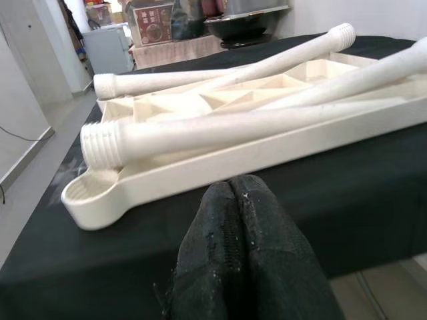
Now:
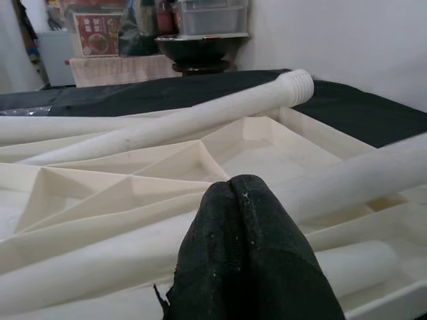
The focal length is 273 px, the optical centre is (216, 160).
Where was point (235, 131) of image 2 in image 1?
[302, 70]
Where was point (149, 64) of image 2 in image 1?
[197, 45]
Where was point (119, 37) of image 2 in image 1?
[171, 24]
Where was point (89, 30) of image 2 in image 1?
[146, 21]
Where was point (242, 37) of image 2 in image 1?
[283, 10]
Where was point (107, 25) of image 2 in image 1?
[161, 15]
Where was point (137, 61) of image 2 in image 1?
[187, 44]
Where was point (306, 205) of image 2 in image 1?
[360, 82]
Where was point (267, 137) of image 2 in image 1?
[324, 72]
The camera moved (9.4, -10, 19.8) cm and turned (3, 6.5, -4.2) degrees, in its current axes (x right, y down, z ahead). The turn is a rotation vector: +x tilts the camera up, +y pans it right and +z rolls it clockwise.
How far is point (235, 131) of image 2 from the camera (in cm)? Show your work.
Same point in image 1: (302, 70)
Lens distortion: small
With the camera's turn undone = (302, 70) rotated by (-3, -6.5, 4.2) degrees = (274, 93)
Parallax in x = 274 - 235 = 39 px
Pixels from centre = 274 - 216 = 58 px
Depth = (focal length × move right - pixels from centre × move ahead) / parallax = (273 × 9.4 - 58 × 19.8) / 39 = (2566.2 - 1148.4) / 39 = 1417.8 / 39 = 36.4 cm
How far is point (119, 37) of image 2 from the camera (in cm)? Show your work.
Same point in image 1: (171, 24)
Lens distortion: small
With the camera's turn undone = (171, 24) rotated by (-3, -6.5, 4.2) degrees = (150, 34)
Parallax in x = 150 - 119 = 31 px
Pixels from centre = 150 - 216 = -66 px
Depth = (focal length × move right - pixels from centre × move ahead) / parallax = (273 × 9.4 - (-66) × 19.8) / 31 = (2566.2 - (-1306.8)) / 31 = 3873 / 31 = 124.9 cm
